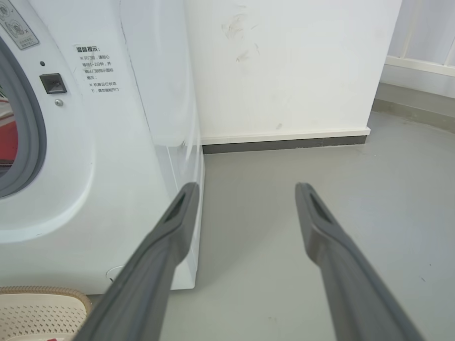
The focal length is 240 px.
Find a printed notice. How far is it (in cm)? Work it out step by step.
Pixel: (95, 68)
Endpoints: (92, 46), (100, 93)
Span in pixels = √((100 − 92)² + (93 − 46)²) = 48 px
Actual span ≈ 4.8 cm
Distance = focal length × actual span ÷ span in pixels = 240 × 4.8 ÷ 48 = 24.0 cm
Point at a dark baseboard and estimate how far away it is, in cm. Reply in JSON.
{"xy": [344, 140], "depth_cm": 101.5}
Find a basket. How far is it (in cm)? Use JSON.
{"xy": [16, 316], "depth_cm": 45.4}
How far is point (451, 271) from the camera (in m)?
0.570
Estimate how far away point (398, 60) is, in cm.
131.4
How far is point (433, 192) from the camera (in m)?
0.785
